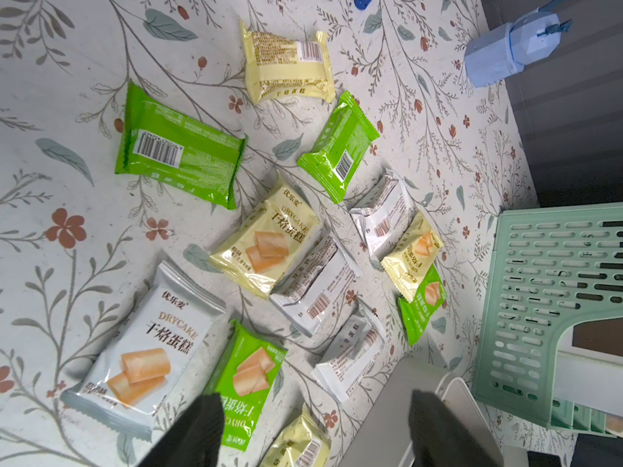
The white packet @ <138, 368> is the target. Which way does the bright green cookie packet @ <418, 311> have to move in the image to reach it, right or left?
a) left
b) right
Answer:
a)
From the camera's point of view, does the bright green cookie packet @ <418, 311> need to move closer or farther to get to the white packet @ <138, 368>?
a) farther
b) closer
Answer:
b)
